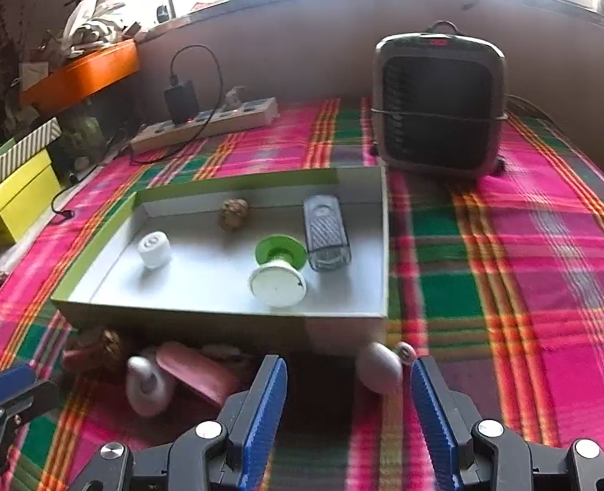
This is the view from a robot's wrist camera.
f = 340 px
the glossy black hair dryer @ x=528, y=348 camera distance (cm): not in frame
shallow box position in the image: x=216, y=315
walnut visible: true
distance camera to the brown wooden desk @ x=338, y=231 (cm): brown wooden desk not found
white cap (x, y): x=153, y=250
